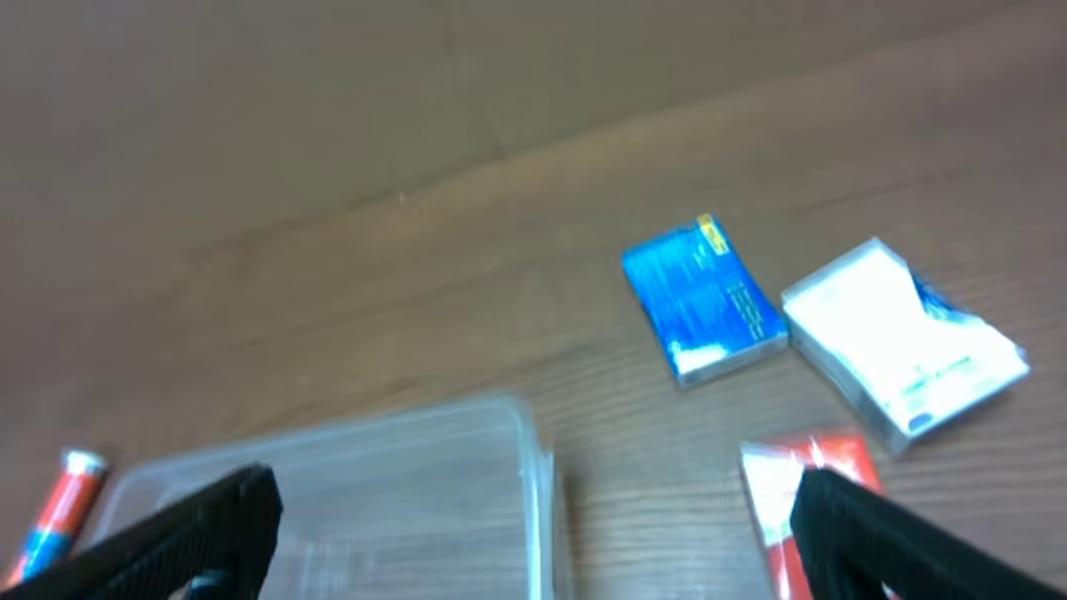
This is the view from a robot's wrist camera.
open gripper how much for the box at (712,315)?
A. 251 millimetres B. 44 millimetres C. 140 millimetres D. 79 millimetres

D. 79 millimetres

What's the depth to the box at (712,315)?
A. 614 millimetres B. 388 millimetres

B. 388 millimetres

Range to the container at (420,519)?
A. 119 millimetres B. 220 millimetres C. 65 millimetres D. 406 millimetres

D. 406 millimetres

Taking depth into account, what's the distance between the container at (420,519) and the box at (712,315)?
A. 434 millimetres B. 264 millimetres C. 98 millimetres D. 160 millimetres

B. 264 millimetres

